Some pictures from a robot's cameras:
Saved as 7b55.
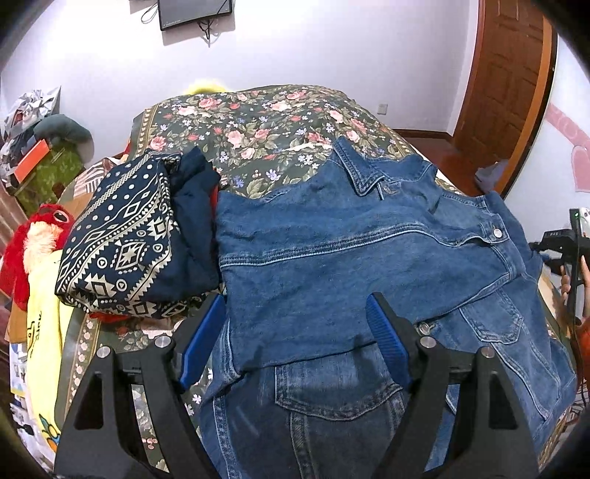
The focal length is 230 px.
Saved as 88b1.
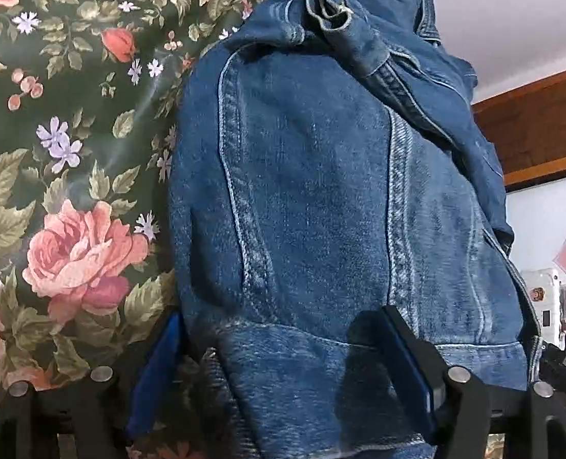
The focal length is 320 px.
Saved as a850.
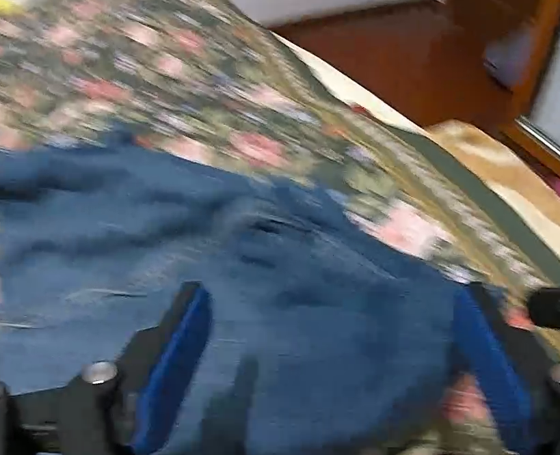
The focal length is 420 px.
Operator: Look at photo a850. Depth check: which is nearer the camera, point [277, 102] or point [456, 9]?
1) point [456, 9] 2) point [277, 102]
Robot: 2
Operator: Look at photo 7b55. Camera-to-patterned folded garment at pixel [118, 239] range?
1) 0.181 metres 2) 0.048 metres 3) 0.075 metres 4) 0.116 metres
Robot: 1
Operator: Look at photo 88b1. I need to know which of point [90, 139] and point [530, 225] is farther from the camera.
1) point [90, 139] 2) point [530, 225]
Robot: 2
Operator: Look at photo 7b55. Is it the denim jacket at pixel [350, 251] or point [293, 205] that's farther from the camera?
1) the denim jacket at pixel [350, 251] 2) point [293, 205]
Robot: 2
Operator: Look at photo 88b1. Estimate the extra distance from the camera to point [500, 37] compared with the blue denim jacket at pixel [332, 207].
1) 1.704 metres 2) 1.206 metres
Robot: 2
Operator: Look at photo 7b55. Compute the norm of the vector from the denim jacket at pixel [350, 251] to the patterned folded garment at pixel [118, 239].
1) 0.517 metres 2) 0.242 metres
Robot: 2
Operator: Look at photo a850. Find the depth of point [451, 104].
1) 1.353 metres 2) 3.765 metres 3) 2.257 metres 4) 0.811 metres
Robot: 1
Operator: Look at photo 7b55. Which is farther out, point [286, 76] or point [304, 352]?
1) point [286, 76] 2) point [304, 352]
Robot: 1
